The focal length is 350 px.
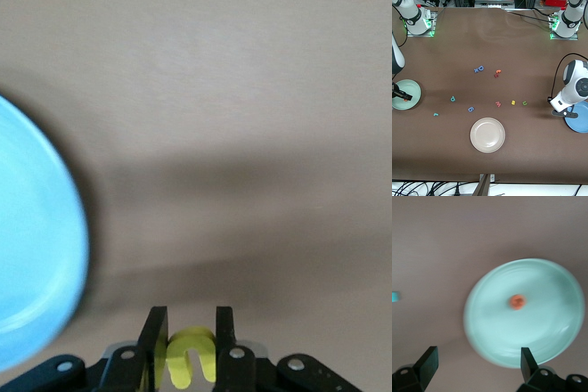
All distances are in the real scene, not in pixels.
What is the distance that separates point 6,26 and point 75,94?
5.4 centimetres

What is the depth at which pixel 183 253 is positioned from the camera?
9.08 inches

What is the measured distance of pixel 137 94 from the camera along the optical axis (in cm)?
21.1

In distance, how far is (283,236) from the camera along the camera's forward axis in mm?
225

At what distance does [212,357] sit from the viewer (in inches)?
5.71

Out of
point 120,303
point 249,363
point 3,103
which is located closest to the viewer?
point 249,363

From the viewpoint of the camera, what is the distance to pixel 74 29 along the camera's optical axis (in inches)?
8.06

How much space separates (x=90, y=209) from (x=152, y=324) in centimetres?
10.7

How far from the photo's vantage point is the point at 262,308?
23.6cm

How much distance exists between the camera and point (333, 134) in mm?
210

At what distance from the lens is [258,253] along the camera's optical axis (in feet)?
0.749

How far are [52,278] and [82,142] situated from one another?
0.292 feet

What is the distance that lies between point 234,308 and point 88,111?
0.161 metres

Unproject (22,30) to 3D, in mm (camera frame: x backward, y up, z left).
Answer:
(-206, 97, 102)

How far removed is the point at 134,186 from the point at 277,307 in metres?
0.127

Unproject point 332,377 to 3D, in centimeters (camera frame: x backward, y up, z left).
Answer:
(-10.0, -5.4, -4.1)

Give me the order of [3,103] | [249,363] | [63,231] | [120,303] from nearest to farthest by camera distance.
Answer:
[249,363], [3,103], [63,231], [120,303]

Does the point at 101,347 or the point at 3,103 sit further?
the point at 101,347

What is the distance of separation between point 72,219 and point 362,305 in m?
0.201

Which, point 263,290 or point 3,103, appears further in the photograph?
point 263,290

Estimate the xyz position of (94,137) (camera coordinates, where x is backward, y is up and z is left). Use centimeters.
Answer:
(-21.7, 3.6, 6.3)

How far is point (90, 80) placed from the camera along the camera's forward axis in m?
0.210
